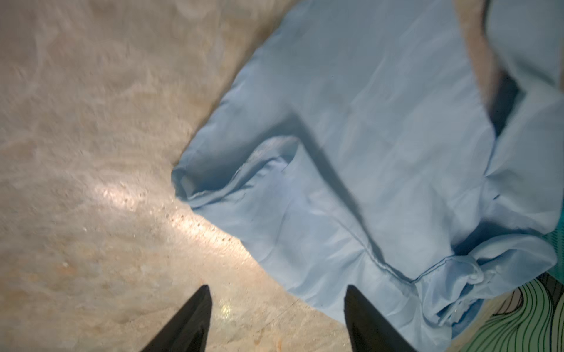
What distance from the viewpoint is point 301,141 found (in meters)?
0.195

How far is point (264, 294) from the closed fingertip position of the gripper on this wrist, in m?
0.185

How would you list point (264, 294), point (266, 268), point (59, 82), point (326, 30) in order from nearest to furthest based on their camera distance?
point (59, 82), point (326, 30), point (266, 268), point (264, 294)

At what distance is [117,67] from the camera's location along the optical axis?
0.138 m

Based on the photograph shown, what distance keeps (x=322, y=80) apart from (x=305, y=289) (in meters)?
0.230

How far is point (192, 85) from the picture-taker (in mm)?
155

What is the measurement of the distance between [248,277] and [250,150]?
0.146m

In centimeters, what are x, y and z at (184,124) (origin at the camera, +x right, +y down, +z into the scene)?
(-7.7, -4.4, 16.3)

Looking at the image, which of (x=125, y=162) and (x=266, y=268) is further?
(x=266, y=268)

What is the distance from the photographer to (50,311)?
0.593 feet

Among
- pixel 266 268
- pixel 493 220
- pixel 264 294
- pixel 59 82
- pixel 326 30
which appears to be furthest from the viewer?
pixel 493 220

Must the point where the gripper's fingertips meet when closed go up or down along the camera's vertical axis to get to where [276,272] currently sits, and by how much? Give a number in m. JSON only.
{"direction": "down", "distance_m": 0.047}

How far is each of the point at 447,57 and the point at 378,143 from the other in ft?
0.372

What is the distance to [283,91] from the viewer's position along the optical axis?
0.176 meters

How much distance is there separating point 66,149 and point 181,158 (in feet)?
0.253

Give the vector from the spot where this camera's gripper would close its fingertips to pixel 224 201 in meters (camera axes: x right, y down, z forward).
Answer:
(-0.041, -0.035, 0.062)

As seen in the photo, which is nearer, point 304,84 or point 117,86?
point 117,86

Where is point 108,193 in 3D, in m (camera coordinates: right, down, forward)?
(-0.140, 0.009, 0.163)

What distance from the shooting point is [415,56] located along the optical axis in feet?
0.669

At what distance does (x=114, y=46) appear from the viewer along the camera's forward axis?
0.441 ft

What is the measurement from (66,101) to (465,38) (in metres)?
0.373

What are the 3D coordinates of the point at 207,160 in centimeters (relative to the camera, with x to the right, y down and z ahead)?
(-6.3, -1.7, 17.7)

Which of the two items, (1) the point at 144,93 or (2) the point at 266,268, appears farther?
(2) the point at 266,268

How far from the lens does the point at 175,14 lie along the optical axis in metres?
0.139

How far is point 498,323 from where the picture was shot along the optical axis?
1.957 feet

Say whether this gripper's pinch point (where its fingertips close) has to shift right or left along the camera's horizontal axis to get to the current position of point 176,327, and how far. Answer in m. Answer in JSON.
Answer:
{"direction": "left", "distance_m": 0.034}

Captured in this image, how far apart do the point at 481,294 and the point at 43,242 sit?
640 millimetres
